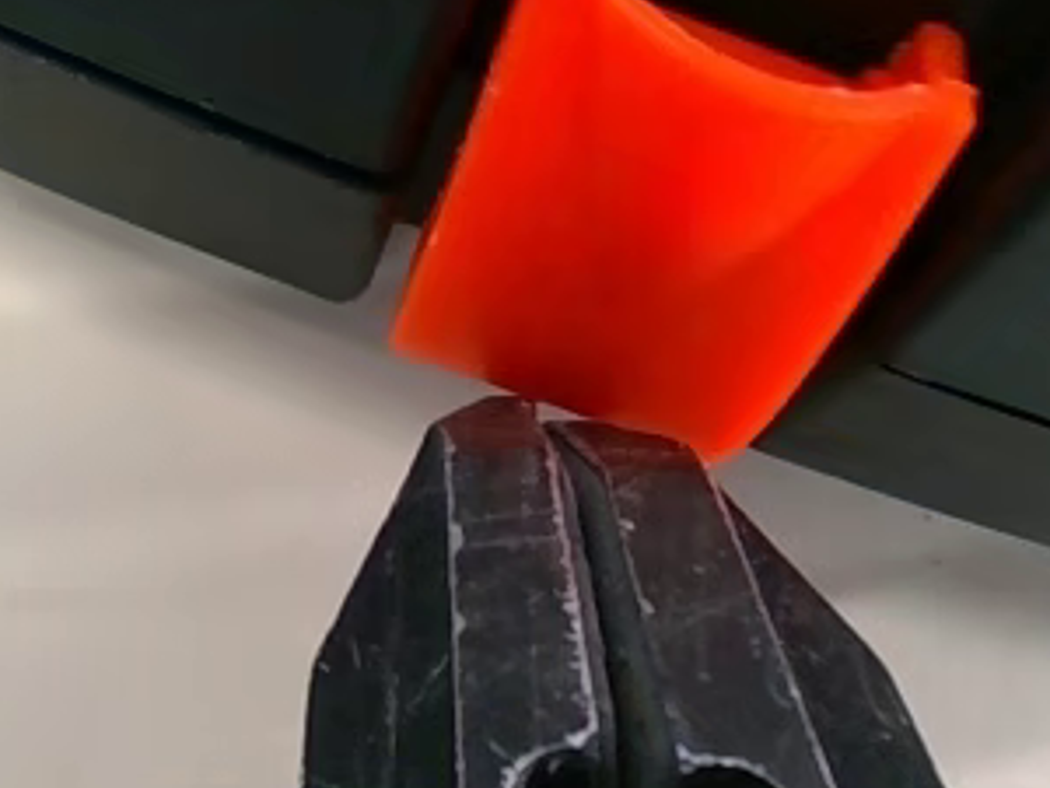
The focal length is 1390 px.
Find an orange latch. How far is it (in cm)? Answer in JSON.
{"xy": [680, 201], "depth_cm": 7.8}
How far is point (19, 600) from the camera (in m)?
0.113
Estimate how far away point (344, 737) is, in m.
0.065
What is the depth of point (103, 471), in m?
0.118
